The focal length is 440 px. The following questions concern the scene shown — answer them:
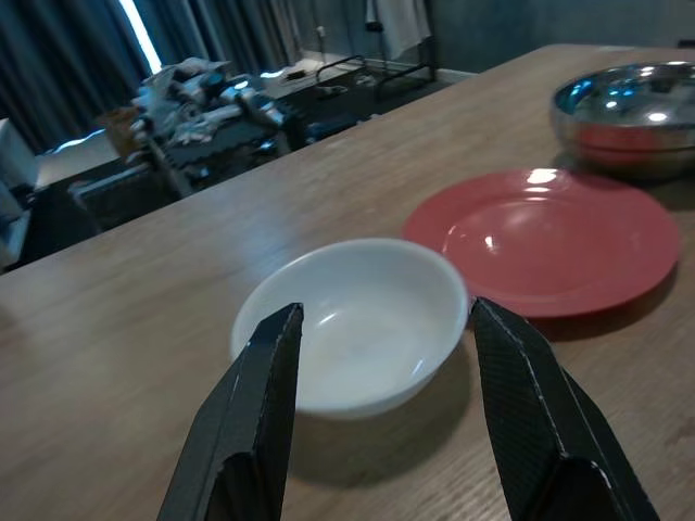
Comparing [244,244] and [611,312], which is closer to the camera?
[611,312]

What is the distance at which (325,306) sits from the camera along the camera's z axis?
333 mm

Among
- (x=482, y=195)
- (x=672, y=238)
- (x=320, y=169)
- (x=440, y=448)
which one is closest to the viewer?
(x=440, y=448)

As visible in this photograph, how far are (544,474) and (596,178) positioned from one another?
0.386 metres

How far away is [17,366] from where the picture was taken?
0.399 m

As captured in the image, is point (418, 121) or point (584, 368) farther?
point (418, 121)

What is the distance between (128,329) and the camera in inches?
15.91

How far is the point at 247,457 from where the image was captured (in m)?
0.066

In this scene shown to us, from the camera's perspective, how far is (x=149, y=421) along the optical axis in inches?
12.18

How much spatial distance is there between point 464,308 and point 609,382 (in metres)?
0.092

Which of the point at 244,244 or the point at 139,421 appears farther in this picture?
the point at 244,244

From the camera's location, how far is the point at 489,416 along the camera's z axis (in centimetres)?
9.4

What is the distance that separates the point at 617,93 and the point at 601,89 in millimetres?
16

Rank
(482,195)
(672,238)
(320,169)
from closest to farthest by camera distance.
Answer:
(672,238) → (482,195) → (320,169)

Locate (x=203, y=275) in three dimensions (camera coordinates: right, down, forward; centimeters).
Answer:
(-14.8, 1.5, 44.9)

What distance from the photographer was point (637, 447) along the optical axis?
220 mm

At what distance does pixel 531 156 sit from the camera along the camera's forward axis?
484mm

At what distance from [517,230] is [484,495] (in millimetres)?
225

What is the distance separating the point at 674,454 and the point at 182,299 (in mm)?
387

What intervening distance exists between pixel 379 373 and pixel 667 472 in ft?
0.503

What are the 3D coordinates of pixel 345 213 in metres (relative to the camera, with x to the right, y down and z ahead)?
(-0.004, -0.052, 0.481)

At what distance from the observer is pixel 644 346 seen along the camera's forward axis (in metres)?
0.263

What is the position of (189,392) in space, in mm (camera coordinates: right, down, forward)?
(-117, 97, 323)
